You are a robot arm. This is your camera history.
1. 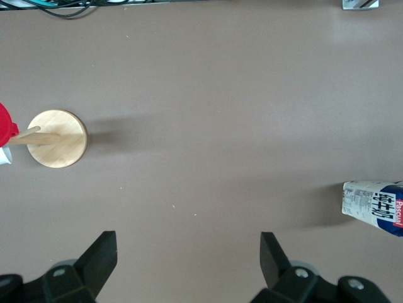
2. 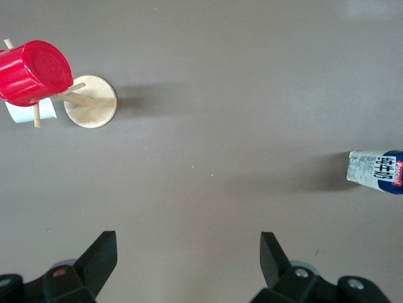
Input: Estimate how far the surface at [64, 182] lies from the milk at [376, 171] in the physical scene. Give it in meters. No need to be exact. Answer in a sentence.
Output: distance from the milk at [376, 171] to the surface at [64, 182] is roughly 0.73 metres
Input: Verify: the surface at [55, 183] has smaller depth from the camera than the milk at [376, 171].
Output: No
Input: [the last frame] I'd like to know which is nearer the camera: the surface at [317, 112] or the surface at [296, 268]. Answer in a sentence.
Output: Looking at the surface at [317, 112] and the surface at [296, 268], what sits nearer the lens is the surface at [296, 268].
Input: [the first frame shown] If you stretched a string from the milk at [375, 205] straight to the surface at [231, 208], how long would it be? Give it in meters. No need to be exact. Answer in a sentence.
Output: In the real scene, the milk at [375, 205] and the surface at [231, 208] are separated by 0.28 metres, point to point.
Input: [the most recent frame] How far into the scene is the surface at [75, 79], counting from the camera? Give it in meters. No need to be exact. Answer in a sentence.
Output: The picture puts the surface at [75, 79] at a depth of 0.58 metres.
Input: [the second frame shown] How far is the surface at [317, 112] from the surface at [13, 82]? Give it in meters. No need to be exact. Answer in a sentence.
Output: The distance separating the surface at [317, 112] and the surface at [13, 82] is roughly 0.60 metres.
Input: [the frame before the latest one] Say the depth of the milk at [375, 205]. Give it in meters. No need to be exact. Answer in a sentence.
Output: From the lens, the milk at [375, 205] is about 0.46 metres away.
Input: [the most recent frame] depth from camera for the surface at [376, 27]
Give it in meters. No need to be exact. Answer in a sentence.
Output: The camera is separated from the surface at [376, 27] by 0.58 metres.
